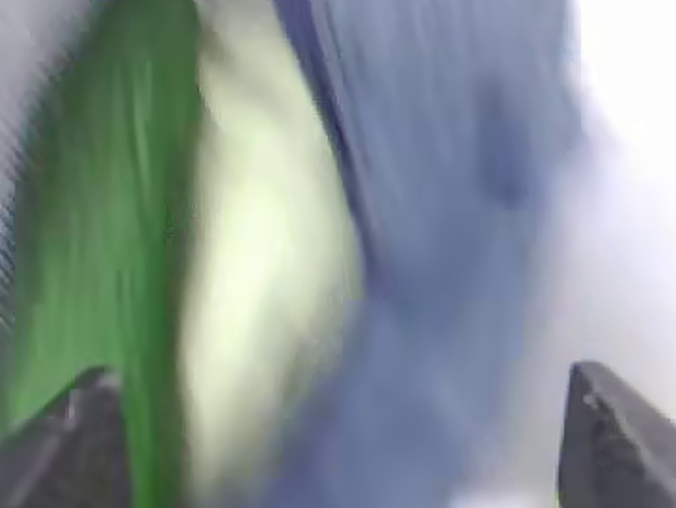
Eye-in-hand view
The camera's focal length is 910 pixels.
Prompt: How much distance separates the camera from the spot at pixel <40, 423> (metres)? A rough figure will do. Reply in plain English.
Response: From where the picture was taken, the spot at pixel <40, 423> is about 0.10 m away.

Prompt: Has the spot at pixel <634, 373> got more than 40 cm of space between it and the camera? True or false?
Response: false

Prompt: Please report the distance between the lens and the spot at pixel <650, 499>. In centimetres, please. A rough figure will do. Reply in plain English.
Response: The range from the camera to the spot at pixel <650, 499> is 9 cm.

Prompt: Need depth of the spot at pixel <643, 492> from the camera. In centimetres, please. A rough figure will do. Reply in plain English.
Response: The estimated depth of the spot at pixel <643, 492> from the camera is 9 cm.

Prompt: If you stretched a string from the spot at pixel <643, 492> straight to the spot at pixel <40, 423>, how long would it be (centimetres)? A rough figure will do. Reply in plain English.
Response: distance from the spot at pixel <643, 492> to the spot at pixel <40, 423> is roughly 6 cm

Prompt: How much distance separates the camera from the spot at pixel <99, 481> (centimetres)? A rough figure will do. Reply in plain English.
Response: The camera sees the spot at pixel <99, 481> at a depth of 11 cm.

